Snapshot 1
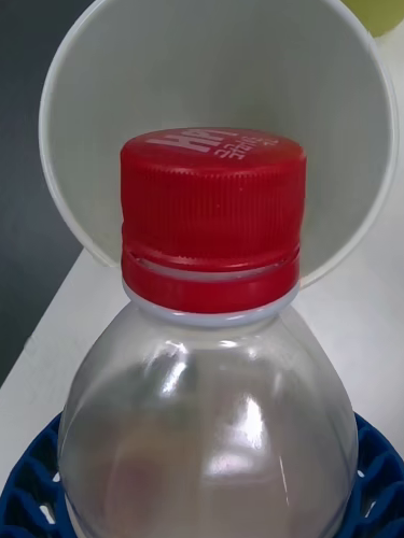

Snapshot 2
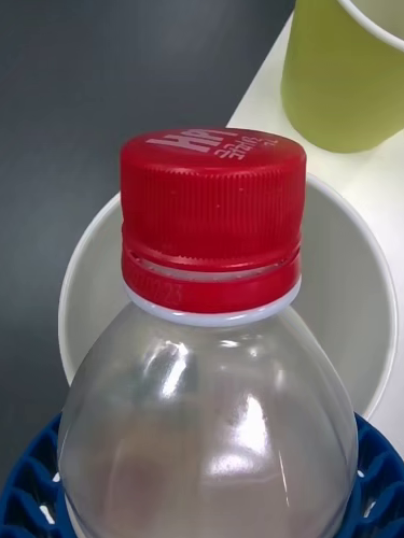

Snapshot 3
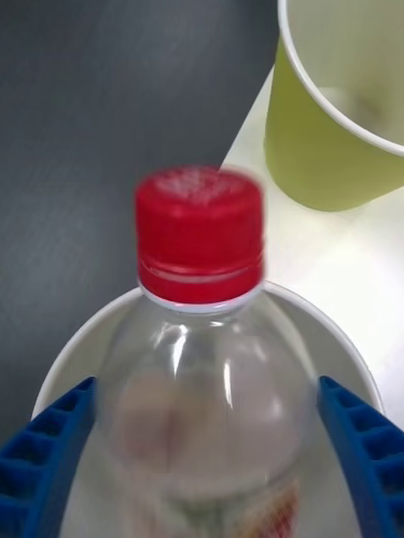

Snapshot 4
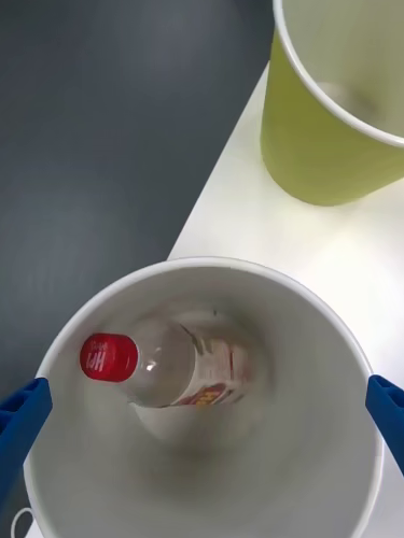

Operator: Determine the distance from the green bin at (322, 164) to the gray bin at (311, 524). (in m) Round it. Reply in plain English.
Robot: About 0.27 m, straight-line.
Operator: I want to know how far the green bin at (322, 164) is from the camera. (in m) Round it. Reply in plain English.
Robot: Depth: 0.36 m.
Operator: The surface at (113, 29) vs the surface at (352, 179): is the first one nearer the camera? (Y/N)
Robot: N
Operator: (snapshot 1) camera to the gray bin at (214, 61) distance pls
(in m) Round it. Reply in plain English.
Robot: 0.34 m or so.
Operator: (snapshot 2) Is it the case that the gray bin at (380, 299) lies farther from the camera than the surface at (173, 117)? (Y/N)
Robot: N
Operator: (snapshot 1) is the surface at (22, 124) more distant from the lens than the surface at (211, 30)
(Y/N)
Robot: Y
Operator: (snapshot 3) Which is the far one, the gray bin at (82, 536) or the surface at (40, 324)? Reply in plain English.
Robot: The surface at (40, 324), I'd say.
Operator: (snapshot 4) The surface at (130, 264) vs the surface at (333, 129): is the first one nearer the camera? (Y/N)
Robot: N
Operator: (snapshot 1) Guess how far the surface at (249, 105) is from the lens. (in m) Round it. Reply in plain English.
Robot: Roughly 0.40 m from the viewpoint.
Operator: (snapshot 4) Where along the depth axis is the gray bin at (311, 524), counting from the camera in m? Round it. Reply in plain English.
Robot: 0.27 m from the camera.
